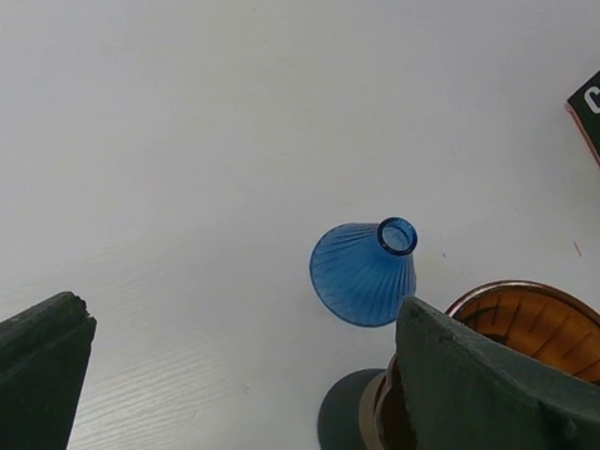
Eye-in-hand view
Can you tell if the surface at [591, 126] is more than 27 cm away from the camera? (Y/N) Y
Please report the distance between the lens and the surface at [135, 226]. 45 cm
Is the surface at [204, 83] less than 100 cm out from the lens? (Y/N) Y
Can you measure the surface at [483, 153] to the surface at [135, 226]? 35 cm
